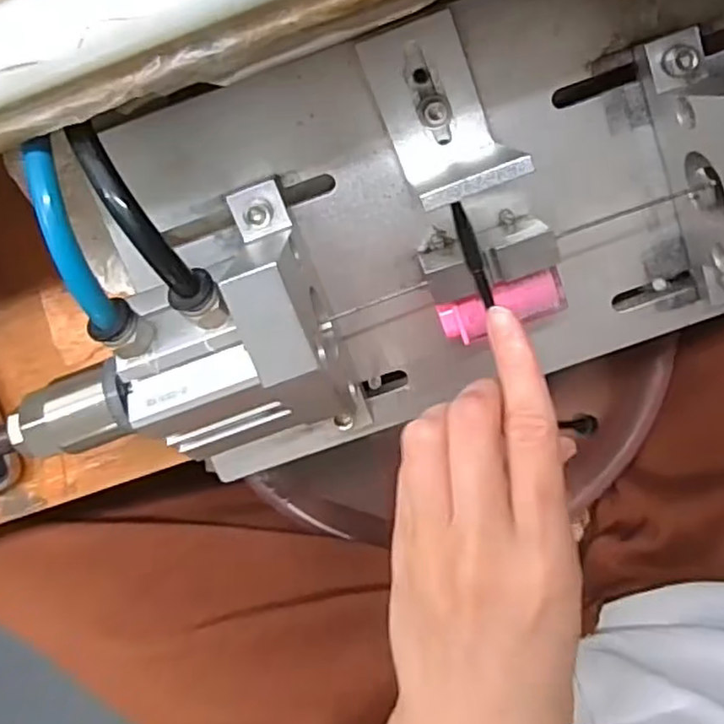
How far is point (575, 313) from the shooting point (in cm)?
27.9

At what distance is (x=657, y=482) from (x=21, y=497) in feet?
1.240

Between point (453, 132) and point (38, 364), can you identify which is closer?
point (453, 132)

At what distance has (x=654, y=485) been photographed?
18.17 inches

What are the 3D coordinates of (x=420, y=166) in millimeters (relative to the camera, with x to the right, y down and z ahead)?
(23, -78, 249)

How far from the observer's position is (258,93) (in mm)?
244

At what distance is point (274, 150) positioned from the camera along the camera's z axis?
0.827ft

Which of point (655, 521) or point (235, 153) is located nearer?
point (235, 153)

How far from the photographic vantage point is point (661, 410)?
470 mm

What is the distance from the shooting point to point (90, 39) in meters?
0.158

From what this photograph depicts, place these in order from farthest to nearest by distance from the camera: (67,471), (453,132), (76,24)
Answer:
(67,471) → (453,132) → (76,24)

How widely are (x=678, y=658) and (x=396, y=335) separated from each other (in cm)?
23.6

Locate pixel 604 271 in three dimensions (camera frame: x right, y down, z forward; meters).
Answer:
(0.102, -0.041, 0.273)

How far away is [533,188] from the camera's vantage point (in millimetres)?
260

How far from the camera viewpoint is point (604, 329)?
28.2 cm

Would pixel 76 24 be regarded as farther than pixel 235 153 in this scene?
No

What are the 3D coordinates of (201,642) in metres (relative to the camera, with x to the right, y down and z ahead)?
(-0.092, 0.154, 0.427)

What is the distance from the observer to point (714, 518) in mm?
425

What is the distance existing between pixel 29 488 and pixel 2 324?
8.2 cm

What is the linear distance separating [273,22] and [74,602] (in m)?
0.374

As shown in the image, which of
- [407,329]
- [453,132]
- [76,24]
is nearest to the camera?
[76,24]

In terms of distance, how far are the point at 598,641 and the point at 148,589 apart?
10.03 inches

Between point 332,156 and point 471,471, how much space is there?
5.05 inches
